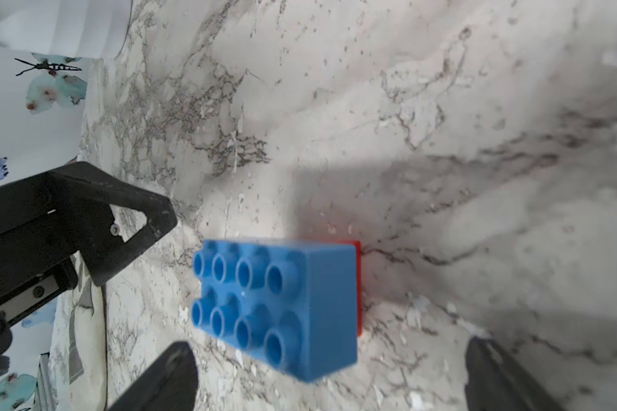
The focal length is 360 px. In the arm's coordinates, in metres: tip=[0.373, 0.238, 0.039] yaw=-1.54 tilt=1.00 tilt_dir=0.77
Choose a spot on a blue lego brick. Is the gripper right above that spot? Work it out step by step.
Blue lego brick: at (283, 302)
Spot straight below the gripper: (400, 342)
Error right in the image ≈ -0.017 m
Error up in the image ≈ 0.013 m
Image right, in the arm's axes = (cos(yaw), sin(yaw)) = (cos(-1.54), sin(-1.54)) = (0.031, -1.000)
Image up, in the arm's axes = (-sin(yaw), cos(yaw)) = (1.000, 0.031)
Move = error right · image right + error up · image up = -0.017 · (0.031, -1.000) + 0.013 · (1.000, 0.031) = (0.012, 0.017) m
New position = tip + move = (0.373, 0.238) + (0.012, 0.017) = (0.385, 0.255) m
Length of the move = √(0.012² + 0.017²) = 0.021 m
Lined up (within 0.02 m)? 0.021 ≥ 0.02, so no
